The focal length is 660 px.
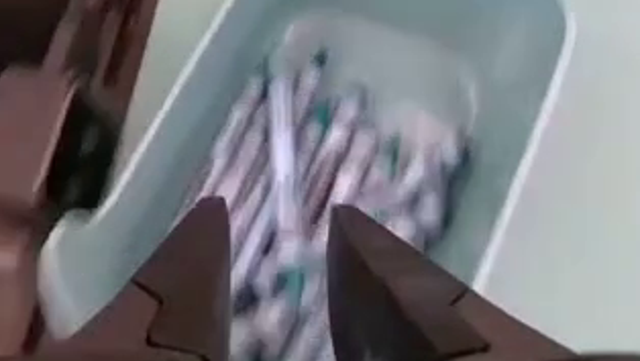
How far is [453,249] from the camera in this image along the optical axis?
0.21 meters

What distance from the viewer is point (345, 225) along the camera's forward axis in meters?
0.10

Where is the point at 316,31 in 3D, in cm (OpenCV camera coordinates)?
(-0.2, -5.6, 24.6)

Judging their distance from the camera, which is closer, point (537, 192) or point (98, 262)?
point (98, 262)

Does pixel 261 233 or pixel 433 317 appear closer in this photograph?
pixel 433 317

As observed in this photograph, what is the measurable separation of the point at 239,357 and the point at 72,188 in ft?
0.24

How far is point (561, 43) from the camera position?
0.619ft

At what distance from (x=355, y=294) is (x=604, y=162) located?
16.9cm

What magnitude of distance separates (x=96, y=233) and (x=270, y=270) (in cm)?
5.6

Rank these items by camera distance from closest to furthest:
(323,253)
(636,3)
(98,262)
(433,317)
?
(433,317), (98,262), (323,253), (636,3)

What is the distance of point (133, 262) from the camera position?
205mm

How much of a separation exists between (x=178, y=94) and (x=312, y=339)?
0.08 m

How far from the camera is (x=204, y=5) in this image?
0.833ft

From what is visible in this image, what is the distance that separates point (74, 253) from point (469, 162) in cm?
12.9

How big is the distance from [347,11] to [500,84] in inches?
2.36

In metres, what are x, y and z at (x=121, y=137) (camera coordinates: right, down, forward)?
(-0.072, -0.015, 0.230)

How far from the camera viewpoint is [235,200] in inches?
8.53

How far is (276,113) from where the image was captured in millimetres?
228

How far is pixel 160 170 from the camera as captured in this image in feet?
0.68

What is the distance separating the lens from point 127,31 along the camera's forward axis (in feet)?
0.81

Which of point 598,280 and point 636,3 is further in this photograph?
point 636,3

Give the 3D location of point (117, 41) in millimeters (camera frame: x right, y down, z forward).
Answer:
(-79, -54, 246)

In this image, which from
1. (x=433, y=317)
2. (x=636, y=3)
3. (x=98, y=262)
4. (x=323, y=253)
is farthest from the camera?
(x=636, y=3)
